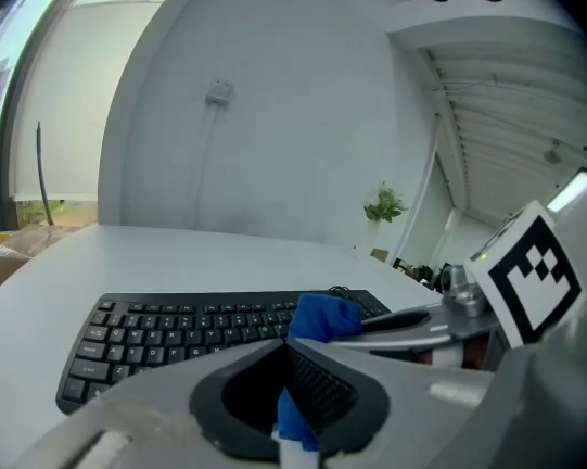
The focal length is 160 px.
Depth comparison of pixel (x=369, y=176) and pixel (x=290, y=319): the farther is pixel (x=369, y=176).
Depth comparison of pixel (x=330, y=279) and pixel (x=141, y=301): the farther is pixel (x=330, y=279).
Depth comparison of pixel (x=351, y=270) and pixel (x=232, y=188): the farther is pixel (x=232, y=188).
